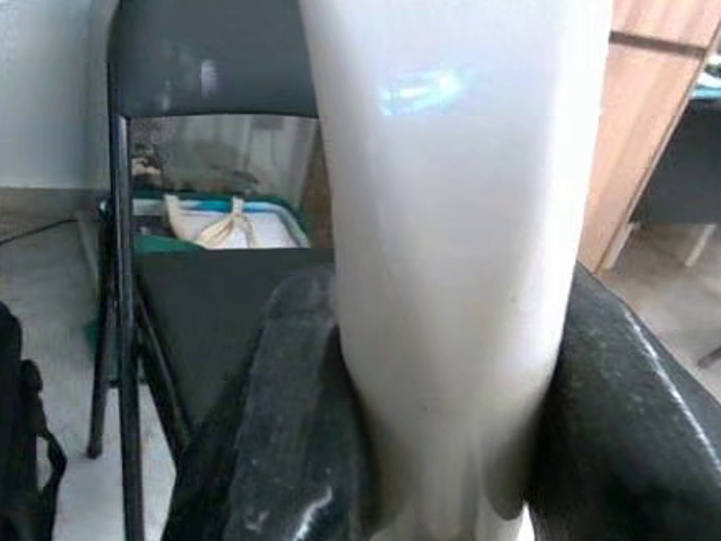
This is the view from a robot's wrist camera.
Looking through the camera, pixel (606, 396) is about 6.1 centimetres away.
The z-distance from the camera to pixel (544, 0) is 5.7 centimetres.
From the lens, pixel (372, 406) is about 6.4 centimetres away.
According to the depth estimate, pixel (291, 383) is 6.2 centimetres from the camera.
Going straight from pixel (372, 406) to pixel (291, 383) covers 0.8 centimetres.
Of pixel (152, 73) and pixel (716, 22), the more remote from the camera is pixel (716, 22).
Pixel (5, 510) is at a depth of 62.7 centimetres.
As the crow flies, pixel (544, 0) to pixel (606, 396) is 3.5 centimetres.
